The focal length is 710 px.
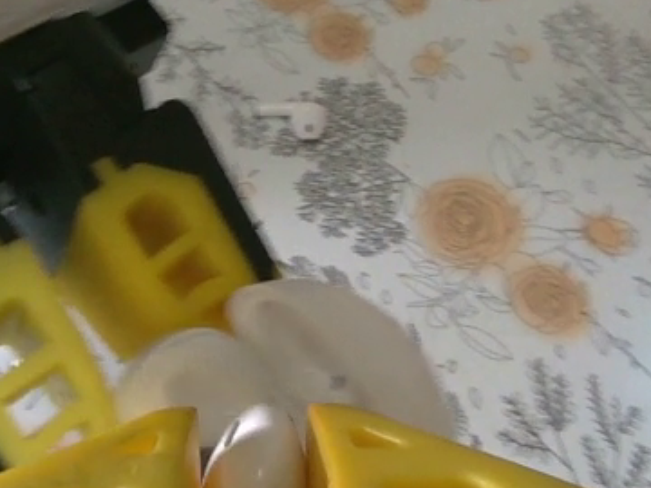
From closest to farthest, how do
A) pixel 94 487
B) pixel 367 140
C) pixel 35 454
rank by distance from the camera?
pixel 94 487 < pixel 35 454 < pixel 367 140

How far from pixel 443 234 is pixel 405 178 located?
0.028m

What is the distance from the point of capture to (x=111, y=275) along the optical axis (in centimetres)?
11.5

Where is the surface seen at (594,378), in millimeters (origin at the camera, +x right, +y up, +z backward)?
(96, -48, -273)

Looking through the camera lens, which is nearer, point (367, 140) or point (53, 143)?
point (53, 143)

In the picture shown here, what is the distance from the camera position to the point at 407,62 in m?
0.323

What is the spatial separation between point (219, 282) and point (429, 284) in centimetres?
17.1

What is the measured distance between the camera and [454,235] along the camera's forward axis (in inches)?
11.50

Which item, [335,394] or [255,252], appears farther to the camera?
[255,252]

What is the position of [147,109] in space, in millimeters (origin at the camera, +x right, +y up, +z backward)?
(-30, 22, -114)

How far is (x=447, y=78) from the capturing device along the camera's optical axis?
0.320 meters

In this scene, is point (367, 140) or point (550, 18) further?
point (550, 18)

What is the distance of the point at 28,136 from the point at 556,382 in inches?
8.62

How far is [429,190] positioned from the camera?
11.77 inches

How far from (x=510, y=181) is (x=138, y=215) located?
0.215 m

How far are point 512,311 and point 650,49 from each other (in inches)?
5.73

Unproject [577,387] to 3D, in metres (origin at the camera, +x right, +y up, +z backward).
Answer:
(0.090, -0.051, -0.272)

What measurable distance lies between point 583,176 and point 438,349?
0.098m

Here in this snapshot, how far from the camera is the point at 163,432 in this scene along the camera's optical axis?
0.270 feet

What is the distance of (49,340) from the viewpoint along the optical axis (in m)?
0.104

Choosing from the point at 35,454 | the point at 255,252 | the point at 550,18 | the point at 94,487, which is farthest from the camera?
the point at 550,18

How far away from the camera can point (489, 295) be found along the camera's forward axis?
283 mm

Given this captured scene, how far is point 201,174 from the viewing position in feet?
0.393
